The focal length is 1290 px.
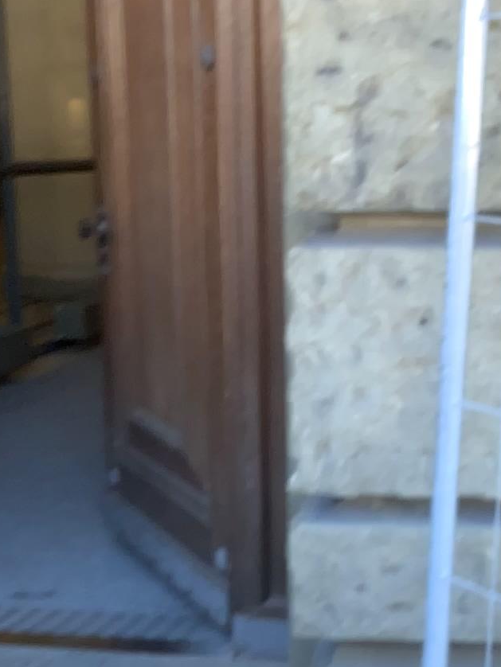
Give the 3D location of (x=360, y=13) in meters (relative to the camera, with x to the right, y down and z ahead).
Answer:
(0.18, -0.53, 2.17)

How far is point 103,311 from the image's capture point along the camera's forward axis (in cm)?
409

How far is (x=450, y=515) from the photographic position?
219cm

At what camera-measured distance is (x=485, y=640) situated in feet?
7.79

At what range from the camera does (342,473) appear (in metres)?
2.30

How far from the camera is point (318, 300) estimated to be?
2.25m

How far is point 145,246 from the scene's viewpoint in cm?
384

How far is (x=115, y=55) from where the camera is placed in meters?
3.86

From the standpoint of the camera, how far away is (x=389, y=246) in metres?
2.23

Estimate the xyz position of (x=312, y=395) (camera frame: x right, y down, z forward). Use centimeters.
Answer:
(11, 11, 229)

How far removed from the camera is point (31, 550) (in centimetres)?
423
